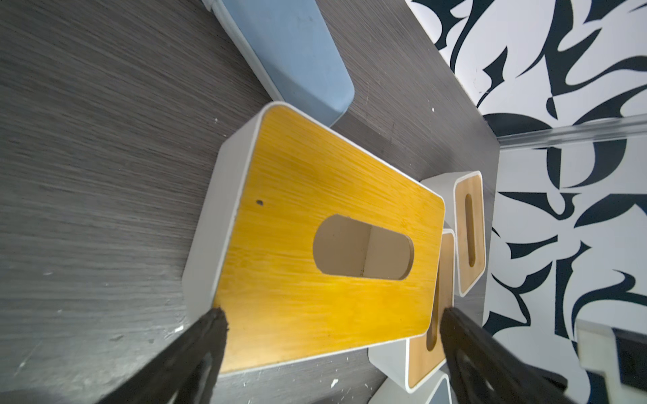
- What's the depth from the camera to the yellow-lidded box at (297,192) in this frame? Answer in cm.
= 12.6
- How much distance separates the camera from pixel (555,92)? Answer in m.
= 0.511
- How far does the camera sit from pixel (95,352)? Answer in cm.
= 14.3
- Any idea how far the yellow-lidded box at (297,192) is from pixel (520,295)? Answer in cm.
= 75.4
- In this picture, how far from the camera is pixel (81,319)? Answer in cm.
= 13.9
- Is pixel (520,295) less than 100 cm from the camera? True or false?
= True.
